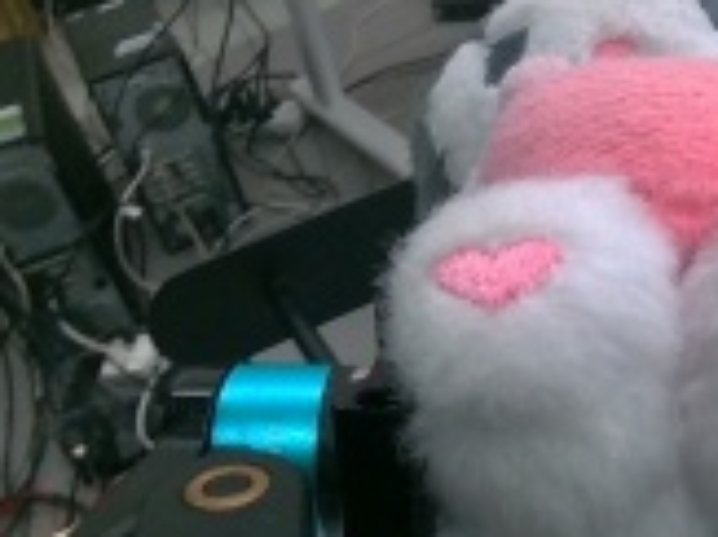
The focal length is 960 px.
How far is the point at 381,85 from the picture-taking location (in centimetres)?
209.0

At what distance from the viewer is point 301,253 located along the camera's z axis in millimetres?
202

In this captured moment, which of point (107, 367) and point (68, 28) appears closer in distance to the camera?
point (107, 367)

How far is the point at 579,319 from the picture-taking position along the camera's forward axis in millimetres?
60

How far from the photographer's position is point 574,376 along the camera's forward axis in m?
0.060

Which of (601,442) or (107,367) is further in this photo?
(107,367)

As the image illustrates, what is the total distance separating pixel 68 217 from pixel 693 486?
4.817 ft

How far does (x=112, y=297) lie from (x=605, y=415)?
5.010 ft

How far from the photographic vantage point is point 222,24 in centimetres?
247.9

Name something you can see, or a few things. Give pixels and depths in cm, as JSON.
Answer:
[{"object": "grey-and-white plush toy", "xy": [676, 349], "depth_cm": 6.1}]

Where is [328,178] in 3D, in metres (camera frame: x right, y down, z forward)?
(-0.048, -0.166, 1.812)

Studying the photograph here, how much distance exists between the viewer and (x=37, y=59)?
1.609 meters

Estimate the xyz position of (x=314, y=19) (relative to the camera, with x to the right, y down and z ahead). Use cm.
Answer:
(-7.0, -44.5, 176.6)

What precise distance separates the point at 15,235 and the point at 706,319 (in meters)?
1.490

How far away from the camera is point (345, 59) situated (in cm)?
222.0

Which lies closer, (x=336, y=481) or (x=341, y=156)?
(x=336, y=481)

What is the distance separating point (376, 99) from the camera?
2046 millimetres
